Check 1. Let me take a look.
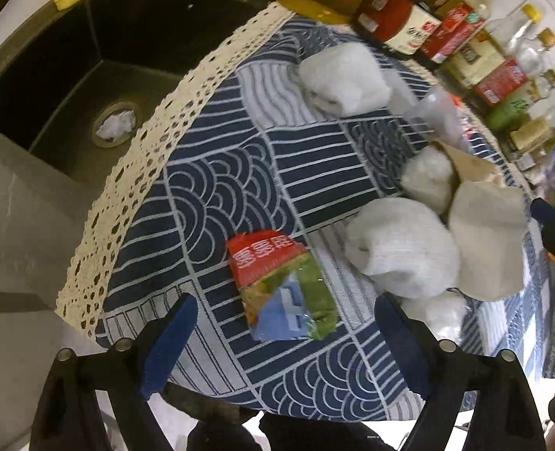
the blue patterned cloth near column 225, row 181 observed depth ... 15 centimetres.
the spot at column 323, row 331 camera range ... 12 centimetres.
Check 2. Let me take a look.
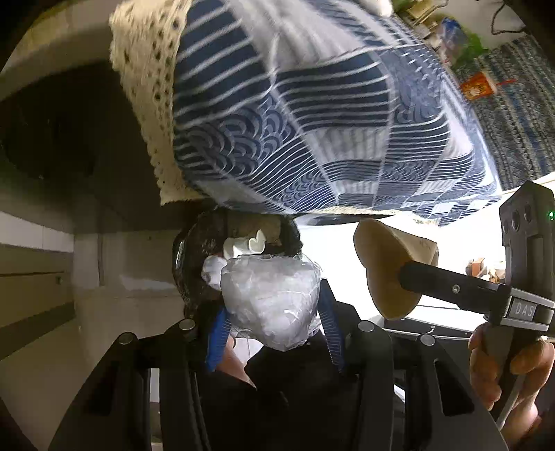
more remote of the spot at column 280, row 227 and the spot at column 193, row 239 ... The spot at column 280, row 227.
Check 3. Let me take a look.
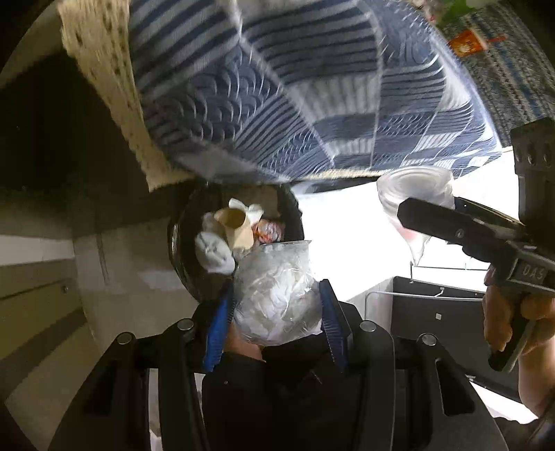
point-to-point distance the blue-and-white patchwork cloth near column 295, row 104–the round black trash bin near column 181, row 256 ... 28 centimetres.
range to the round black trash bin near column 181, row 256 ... 32 centimetres.
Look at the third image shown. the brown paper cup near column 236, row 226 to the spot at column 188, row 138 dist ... 27 centimetres.
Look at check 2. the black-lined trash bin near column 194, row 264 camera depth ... 39 centimetres.
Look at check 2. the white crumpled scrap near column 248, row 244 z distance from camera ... 44 centimetres.
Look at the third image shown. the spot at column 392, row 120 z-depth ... 19 centimetres.
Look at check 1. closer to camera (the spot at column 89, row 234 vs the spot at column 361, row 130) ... The spot at column 89, row 234.
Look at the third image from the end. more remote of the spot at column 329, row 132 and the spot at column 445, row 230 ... The spot at column 329, row 132.
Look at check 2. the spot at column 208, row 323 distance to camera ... 8 centimetres.
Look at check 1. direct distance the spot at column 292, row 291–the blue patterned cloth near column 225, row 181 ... 8 centimetres.
